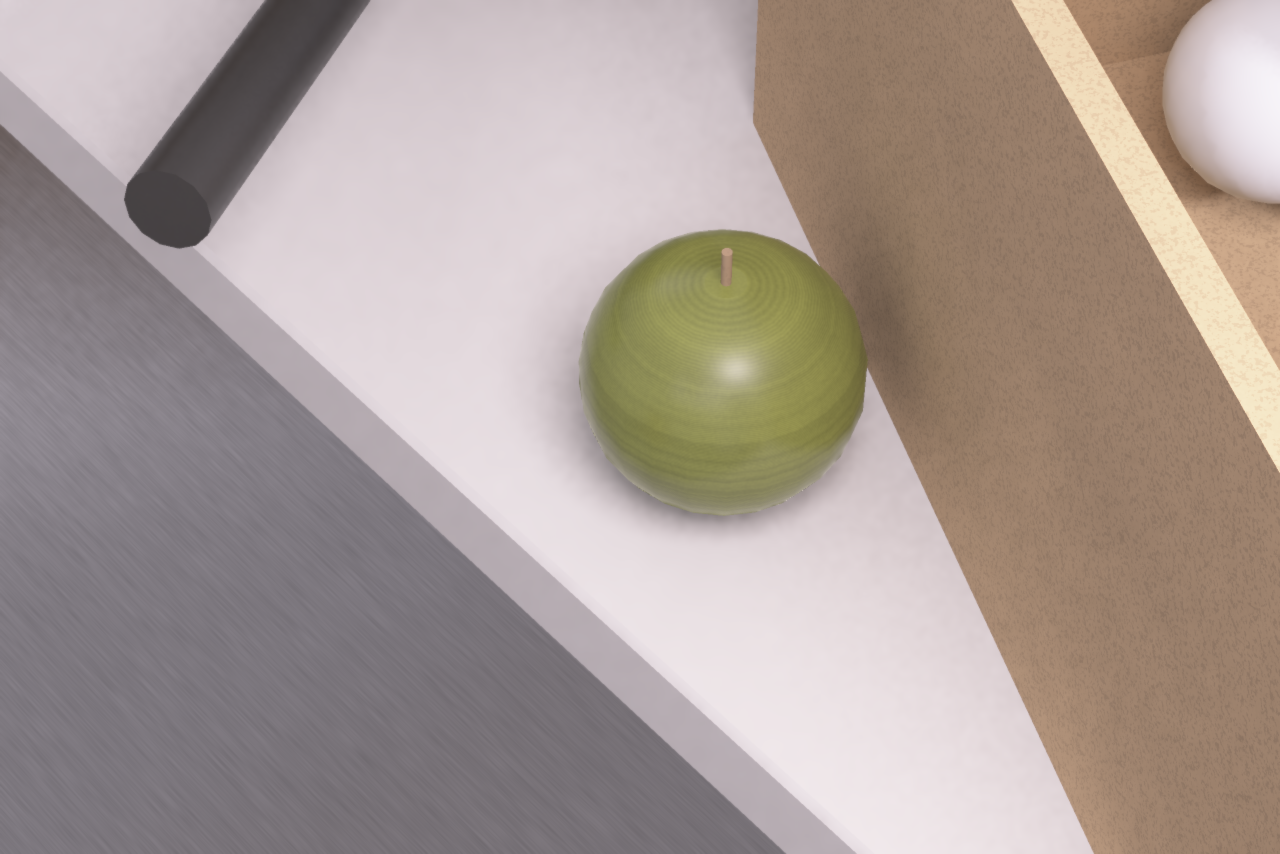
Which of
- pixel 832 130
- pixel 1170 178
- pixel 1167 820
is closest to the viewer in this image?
pixel 1167 820

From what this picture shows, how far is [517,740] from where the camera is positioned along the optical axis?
1.553 meters

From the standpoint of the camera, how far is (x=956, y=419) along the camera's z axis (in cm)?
67.5

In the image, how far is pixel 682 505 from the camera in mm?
688

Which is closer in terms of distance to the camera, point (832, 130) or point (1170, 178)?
point (832, 130)

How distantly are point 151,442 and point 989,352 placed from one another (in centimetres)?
110.2

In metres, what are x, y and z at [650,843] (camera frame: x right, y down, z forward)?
(0.005, 0.215, 1.513)

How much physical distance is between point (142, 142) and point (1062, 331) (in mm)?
302

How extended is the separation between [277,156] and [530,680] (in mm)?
819

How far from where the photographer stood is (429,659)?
5.204ft

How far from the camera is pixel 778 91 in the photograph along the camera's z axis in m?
0.762

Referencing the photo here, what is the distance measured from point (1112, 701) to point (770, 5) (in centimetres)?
22.5

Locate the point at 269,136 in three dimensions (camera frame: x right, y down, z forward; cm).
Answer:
(-9.0, -7.0, 70.9)

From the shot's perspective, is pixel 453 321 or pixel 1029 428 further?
pixel 453 321

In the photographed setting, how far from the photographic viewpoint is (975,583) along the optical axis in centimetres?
69.0

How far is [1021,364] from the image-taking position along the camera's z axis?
0.621 meters

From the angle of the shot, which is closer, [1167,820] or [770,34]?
[1167,820]

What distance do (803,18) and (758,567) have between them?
0.450 ft

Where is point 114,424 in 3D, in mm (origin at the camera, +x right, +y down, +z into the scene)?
(-304, -1, 1691)

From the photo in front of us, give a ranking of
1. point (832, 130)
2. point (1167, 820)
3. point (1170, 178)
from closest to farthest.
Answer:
1. point (1167, 820)
2. point (832, 130)
3. point (1170, 178)

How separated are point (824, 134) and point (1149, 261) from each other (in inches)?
7.97

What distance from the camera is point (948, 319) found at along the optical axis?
0.663 meters

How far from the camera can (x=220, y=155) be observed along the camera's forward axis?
68.8 cm
